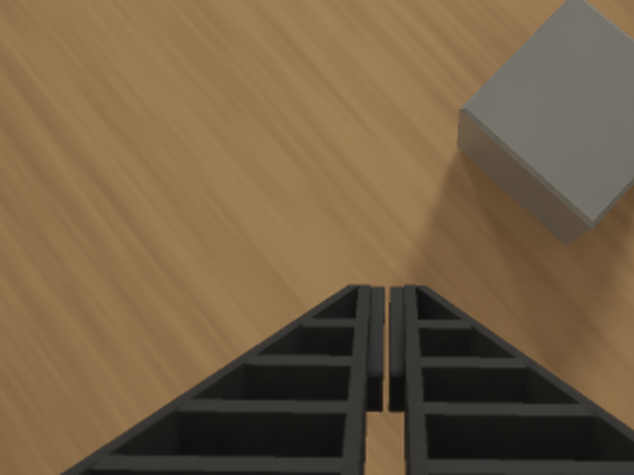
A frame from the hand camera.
What left-right shift would put the TCP in line with the block? Reply in plain English. Answer: 5.0 cm to the right to line up with the block.
Give me the fingertip distance to pixel x=441, y=135. Answer in a sentence. Answer: It measures 14.1 cm.
how far ahead of the gripper tips is the block along its axis
Answer in a sentence. Answer: I'd say 9.2 cm.
